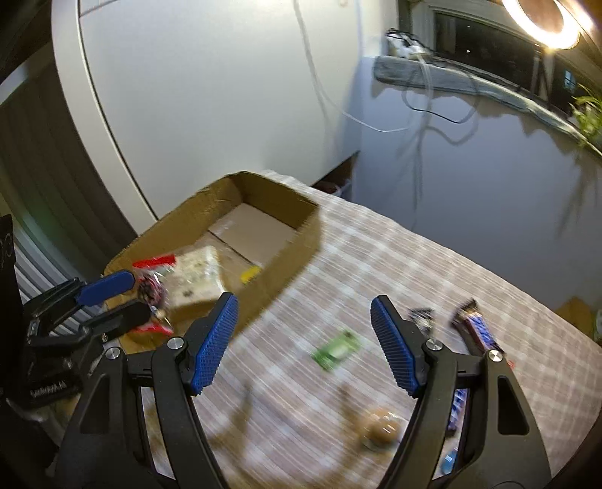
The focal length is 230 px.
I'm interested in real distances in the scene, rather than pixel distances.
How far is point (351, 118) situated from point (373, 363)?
0.62 metres

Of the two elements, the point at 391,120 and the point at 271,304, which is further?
the point at 391,120

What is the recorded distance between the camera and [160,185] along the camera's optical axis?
11.56 inches

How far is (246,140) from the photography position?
1.259ft

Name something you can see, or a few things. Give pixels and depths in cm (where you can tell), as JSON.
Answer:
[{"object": "round brown snack", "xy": [380, 430]}, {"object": "table", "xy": [413, 263], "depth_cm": 26.1}, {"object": "small yellow packet", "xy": [251, 274]}, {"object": "cardboard box", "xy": [297, 248], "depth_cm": 23.7}, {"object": "green packet", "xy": [336, 352], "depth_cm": 20.2}]

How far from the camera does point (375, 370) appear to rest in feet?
0.61

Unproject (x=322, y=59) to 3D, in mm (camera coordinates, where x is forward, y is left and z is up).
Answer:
(403, -44, 398)

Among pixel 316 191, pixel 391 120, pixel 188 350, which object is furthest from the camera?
pixel 391 120

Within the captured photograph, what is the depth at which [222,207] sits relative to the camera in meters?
0.34

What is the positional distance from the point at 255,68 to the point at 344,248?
0.33 metres

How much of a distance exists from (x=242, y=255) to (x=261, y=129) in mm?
249

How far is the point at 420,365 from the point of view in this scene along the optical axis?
0.06 metres

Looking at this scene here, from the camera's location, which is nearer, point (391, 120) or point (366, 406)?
point (366, 406)

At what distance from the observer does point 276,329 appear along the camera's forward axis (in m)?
0.23

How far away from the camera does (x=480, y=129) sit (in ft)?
1.31

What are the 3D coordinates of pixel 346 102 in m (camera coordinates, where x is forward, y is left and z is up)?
(0.545, -0.119, 0.368)

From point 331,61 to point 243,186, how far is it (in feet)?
1.24

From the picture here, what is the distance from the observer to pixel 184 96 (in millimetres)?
253
